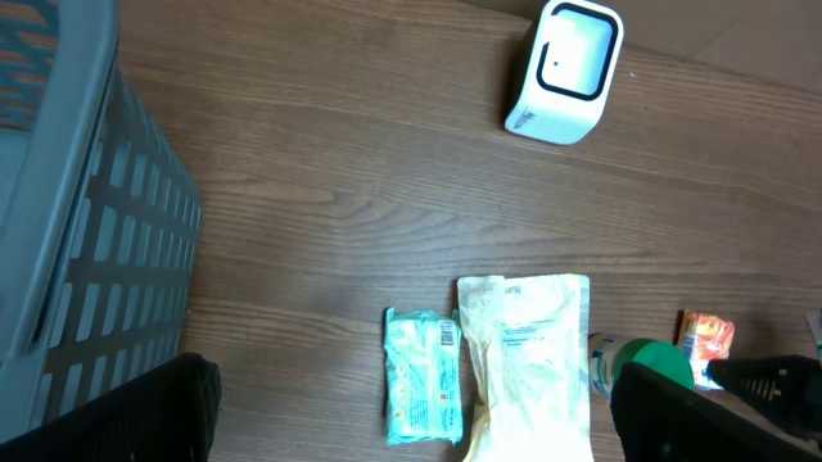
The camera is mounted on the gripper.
1. Report fingertip-to-teal packet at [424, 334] range. Use cm.
31.4 centimetres
2. Report fingertip-to-white barcode scanner range. Use cm.
42.0 centimetres
3. Report fingertip-to-grey basket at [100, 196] range. Use cm.
17.1 centimetres
